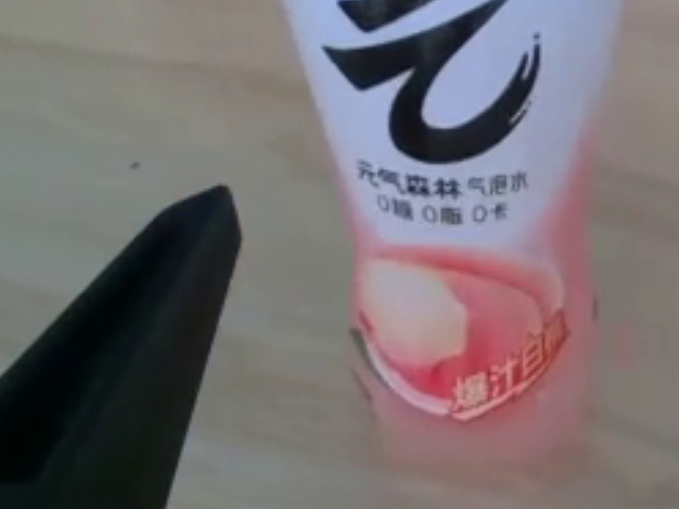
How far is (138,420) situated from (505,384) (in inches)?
4.95

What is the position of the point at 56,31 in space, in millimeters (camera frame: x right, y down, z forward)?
(-136, -111, 484)

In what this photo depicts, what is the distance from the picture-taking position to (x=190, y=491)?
0.875 feet

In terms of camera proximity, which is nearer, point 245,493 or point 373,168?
point 373,168

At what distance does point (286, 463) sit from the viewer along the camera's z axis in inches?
10.58

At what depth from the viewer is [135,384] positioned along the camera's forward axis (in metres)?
0.10

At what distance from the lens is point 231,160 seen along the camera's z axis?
0.38 m

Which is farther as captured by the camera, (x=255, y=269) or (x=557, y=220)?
(x=255, y=269)

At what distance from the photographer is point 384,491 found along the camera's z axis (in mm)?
256

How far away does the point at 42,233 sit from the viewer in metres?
0.36

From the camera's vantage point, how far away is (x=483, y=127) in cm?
16.1

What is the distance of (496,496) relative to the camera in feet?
0.81

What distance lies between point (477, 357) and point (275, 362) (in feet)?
0.35

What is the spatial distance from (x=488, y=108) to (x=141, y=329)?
0.267 feet

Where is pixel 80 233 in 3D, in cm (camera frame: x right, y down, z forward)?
(-9.2, -0.8, 35.9)

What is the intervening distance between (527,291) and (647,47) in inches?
10.24

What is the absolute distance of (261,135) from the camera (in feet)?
1.28

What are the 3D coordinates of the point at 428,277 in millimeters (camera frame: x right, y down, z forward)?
(19, 5, 192)

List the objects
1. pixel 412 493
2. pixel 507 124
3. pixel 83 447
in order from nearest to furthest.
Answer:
pixel 83 447, pixel 507 124, pixel 412 493

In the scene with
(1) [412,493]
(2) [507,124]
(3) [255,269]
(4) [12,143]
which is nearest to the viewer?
(2) [507,124]

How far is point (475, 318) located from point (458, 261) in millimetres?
17

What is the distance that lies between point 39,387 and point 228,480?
0.18m

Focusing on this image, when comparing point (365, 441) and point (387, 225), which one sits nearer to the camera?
point (387, 225)
